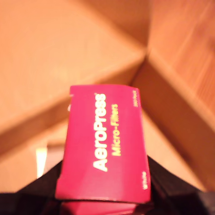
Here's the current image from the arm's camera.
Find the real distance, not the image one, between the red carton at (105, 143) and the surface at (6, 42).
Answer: 7.3 inches
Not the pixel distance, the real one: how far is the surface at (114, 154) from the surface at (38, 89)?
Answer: 5.5 inches
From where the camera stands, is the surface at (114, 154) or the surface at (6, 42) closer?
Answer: The surface at (114, 154)
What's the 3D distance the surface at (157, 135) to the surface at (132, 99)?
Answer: 4.8 inches
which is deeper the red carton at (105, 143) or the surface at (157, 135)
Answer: The surface at (157, 135)
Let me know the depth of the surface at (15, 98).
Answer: 7.7 inches
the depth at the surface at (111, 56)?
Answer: 9.3 inches
